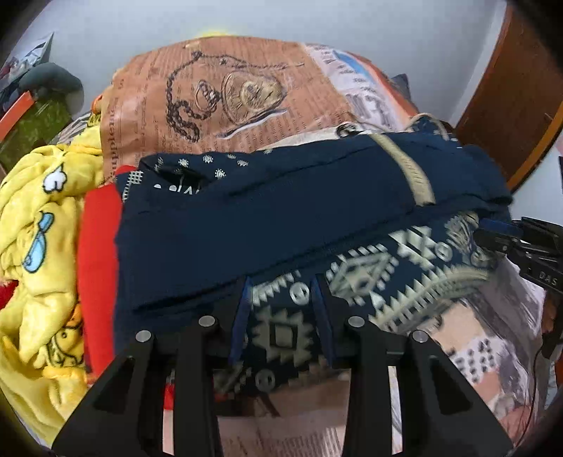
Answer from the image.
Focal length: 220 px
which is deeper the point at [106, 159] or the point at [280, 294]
The point at [106, 159] is deeper.
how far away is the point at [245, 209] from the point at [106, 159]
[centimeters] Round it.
They're about 27 centimetres apart.
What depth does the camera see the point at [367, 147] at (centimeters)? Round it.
Close to 14 centimetres.
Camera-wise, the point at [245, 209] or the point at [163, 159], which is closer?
Looks like the point at [245, 209].
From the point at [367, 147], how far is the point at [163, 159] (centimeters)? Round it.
Just about 18 centimetres.
